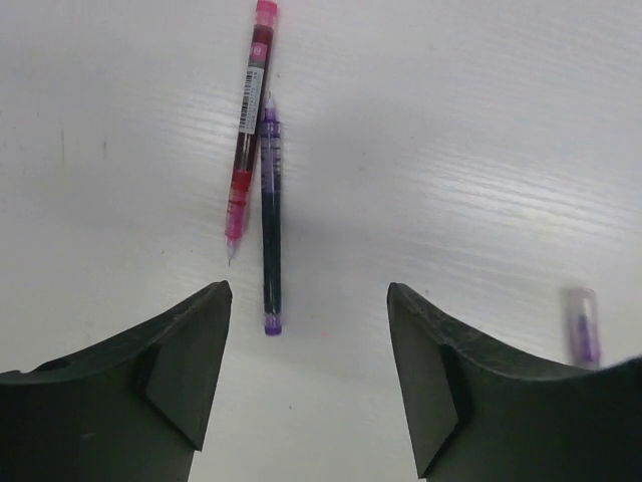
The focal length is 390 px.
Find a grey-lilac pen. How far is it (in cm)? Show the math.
Position in the image: (271, 126)
Edges: (270, 93), (271, 335)
Size in pixels = sqrt((271 - 270)**2 + (335 - 93)**2) = 242 px
Actual size ~ 12.3 cm
Depth = focal length * actual size / size in pixels = 390 * 12.3 / 242 = 19.8 cm
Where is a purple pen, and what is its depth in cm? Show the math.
Position in the image: (580, 298)
Edges: (569, 330), (597, 327)
Size in pixels = sqrt((597 - 569)**2 + (330 - 327)**2) = 28 px
Actual size ~ 1.5 cm
Depth = focal length * actual size / size in pixels = 390 * 1.5 / 28 = 20.9 cm
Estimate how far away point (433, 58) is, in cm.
18.3
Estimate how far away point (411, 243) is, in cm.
20.3
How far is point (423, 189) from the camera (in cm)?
19.7
